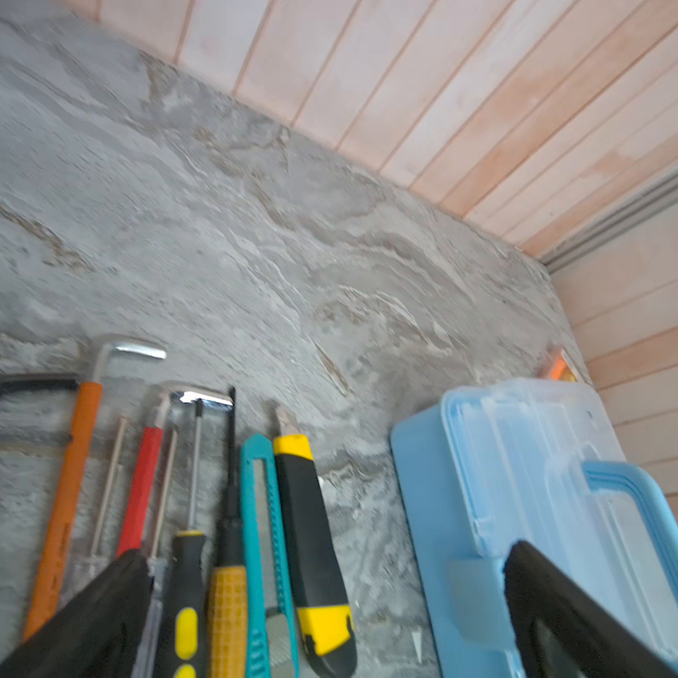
Would the gripper have to move left or right to meet the screwdriver near (180, 641)? Use a full sentence. The screwdriver near (180, 641) lies to the gripper's left.
How far must I push the gripper forward so the fingertips line up with the orange-sleeved hex key near (108, 344)? Use a full sentence. Along the tool axis, the orange-sleeved hex key near (108, 344) sits beyond the tool tip by 151 millimeters.
The gripper must shift which way to line up with the orange-sleeved hex key near (108, 344), left or right? Use a full sentence. To bring the tool in line with the orange-sleeved hex key near (108, 344), nudge it left.
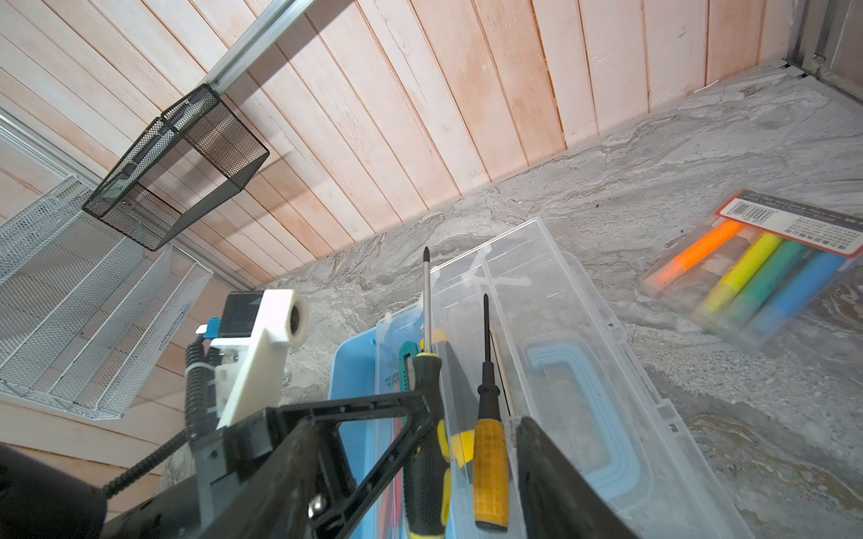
How far must I push the gripper forward so the fingertips line up with the black-yellow screwdriver near (427, 468)? Use a full sentence. Along the tool axis, the black-yellow screwdriver near (427, 468) sits beyond the tool tip by 32 millimeters.
